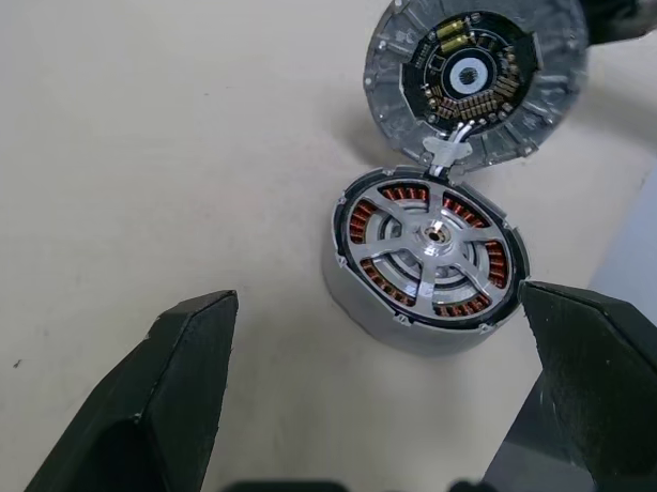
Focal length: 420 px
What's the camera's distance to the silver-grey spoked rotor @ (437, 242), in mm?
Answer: I'd estimate 178 mm.
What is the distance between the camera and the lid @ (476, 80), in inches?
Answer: The lid @ (476, 80) sits about 7.4 in away.
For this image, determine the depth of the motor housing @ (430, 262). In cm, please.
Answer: Approximately 17.1 cm.
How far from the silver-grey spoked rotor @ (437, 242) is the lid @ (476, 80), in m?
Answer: Looks like 0.075 m.
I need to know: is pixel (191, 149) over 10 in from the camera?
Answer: Nope
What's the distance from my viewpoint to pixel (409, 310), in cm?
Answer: It's 15.7 cm away.
